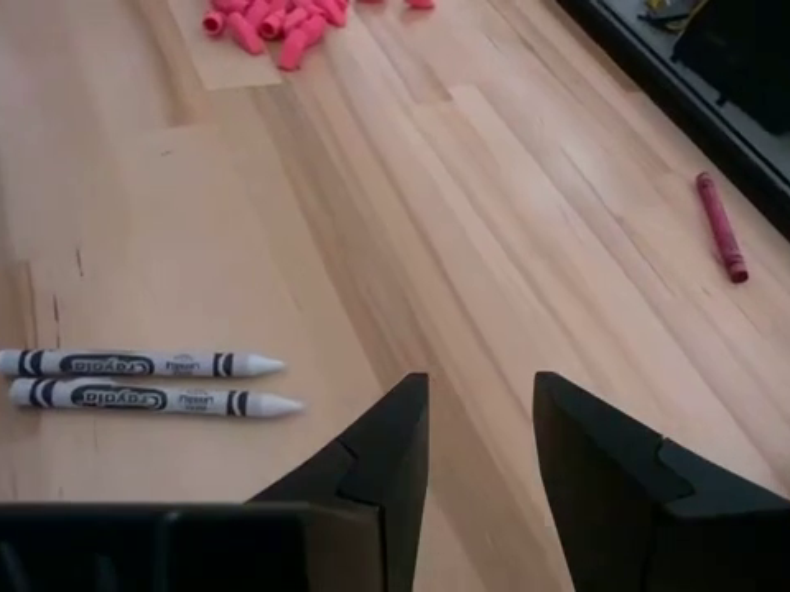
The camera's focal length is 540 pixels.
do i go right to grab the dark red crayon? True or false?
true
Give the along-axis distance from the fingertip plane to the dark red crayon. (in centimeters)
20.9 cm
